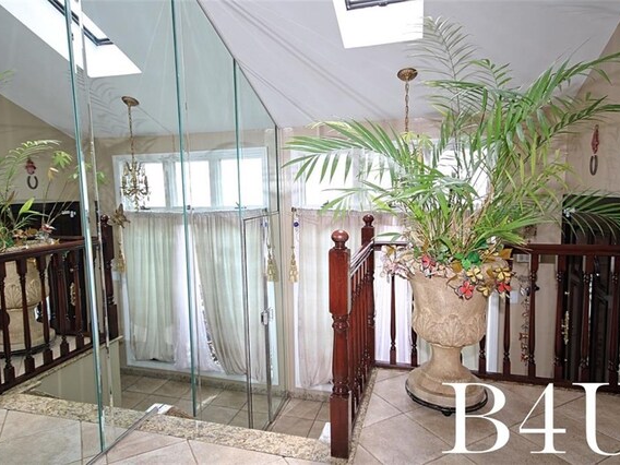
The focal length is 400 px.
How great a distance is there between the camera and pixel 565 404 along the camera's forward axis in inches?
79.7

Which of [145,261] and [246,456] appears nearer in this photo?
[246,456]

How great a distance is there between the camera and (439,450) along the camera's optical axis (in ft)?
5.55

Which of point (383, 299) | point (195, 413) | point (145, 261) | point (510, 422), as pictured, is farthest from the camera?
point (383, 299)

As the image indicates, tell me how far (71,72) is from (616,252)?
2.70 metres

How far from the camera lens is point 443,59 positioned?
2688 millimetres

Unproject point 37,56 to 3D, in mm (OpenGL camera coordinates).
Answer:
(-1077, 697, -1556)

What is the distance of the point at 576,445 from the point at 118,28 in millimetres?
3070

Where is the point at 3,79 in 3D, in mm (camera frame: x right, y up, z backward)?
(-1085, 543, -1392)

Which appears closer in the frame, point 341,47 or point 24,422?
point 24,422

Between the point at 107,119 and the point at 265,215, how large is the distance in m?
2.17

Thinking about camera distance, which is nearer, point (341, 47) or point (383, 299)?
point (341, 47)

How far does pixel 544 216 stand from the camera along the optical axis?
70.6 inches

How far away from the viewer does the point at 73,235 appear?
1.74 meters

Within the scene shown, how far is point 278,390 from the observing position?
4.46 meters

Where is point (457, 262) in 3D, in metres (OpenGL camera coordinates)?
(0.64, -0.13, -1.73)

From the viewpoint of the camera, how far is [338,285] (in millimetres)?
1634

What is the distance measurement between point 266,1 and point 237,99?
1.10 meters

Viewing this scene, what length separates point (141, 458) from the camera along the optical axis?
68.0 inches

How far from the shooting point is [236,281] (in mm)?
3613

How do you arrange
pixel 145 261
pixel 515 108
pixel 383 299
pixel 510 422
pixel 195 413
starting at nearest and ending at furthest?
pixel 515 108, pixel 510 422, pixel 145 261, pixel 195 413, pixel 383 299

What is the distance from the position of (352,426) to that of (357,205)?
8.44ft

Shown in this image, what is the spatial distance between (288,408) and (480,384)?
2936mm
